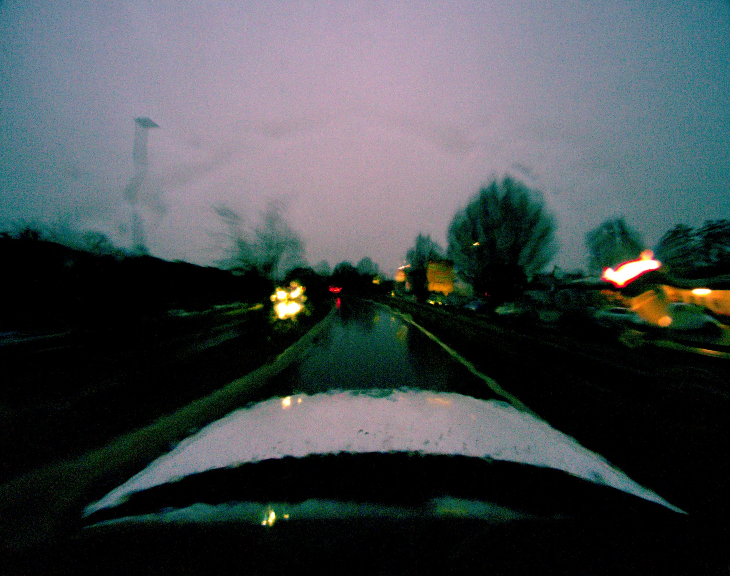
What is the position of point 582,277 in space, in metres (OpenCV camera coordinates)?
(41.93, -1.76, 53.83)

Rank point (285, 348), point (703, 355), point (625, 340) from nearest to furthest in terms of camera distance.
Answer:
point (285, 348) < point (703, 355) < point (625, 340)

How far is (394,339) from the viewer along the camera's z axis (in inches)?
876

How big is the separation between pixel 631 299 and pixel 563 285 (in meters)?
11.4

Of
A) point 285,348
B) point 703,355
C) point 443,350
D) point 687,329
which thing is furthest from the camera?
point 687,329

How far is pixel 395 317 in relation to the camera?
71.4 ft

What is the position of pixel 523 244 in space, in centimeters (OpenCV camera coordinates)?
(670, -181, 1189)

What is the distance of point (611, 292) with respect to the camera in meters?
38.4

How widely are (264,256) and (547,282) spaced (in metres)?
59.8

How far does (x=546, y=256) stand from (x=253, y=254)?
1146 centimetres

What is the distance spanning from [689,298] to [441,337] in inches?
1666

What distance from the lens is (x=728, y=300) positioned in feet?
92.9

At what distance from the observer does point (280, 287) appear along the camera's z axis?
7742 mm

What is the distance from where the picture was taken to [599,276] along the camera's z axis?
54.3 meters

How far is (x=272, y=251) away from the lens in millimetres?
7926

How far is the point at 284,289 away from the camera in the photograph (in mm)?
7701

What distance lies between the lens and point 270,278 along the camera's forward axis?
7.70m

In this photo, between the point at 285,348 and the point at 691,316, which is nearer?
the point at 285,348

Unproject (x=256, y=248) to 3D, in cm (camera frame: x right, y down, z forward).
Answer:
(-320, -106, 771)

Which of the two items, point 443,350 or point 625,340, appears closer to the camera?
point 443,350

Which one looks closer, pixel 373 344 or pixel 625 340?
pixel 373 344

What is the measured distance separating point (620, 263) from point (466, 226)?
36.3 metres

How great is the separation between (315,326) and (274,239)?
3.40 metres
